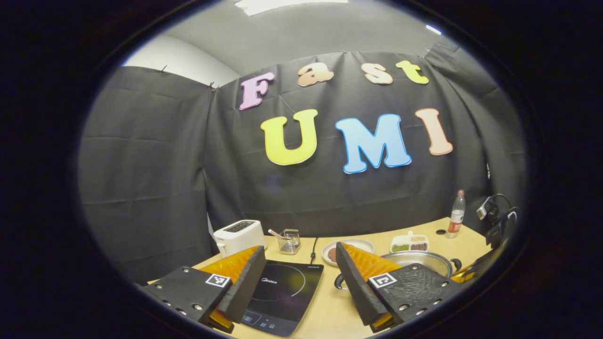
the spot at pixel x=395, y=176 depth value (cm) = 69.5
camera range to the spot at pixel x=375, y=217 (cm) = 71.8
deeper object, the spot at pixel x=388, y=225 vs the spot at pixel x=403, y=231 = spot at pixel x=388, y=225
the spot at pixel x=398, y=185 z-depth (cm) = 69.0
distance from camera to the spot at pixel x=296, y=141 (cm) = 84.2
